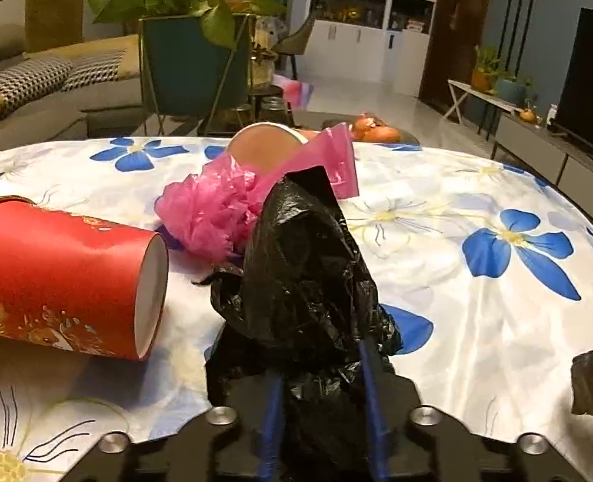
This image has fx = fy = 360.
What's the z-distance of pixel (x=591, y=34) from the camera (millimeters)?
The camera is 1249 mm from pixel (x=591, y=34).
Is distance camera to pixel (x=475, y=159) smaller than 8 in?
no
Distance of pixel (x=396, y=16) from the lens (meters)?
Close to 3.856 m.
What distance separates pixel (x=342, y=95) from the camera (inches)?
Estimated at 134.3 in.
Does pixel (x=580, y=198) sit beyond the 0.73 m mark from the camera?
yes
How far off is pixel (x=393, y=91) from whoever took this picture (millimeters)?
Approximately 4063 mm.
